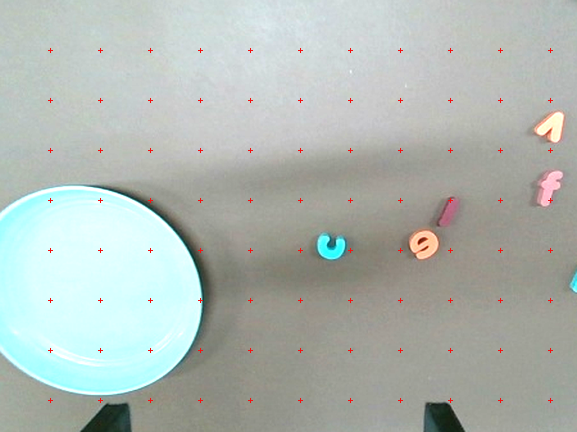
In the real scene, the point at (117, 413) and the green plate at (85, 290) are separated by 35cm, point to point.
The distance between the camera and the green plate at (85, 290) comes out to 46cm.
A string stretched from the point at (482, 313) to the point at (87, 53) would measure 42cm.
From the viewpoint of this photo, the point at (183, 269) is 44cm away.
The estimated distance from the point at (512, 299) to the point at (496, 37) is 24cm.
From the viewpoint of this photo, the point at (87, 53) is 41cm away.
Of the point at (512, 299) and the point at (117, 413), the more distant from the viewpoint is the point at (512, 299).
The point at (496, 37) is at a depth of 41cm.
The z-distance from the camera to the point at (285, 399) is 49cm.
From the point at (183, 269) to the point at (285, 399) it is 17cm.
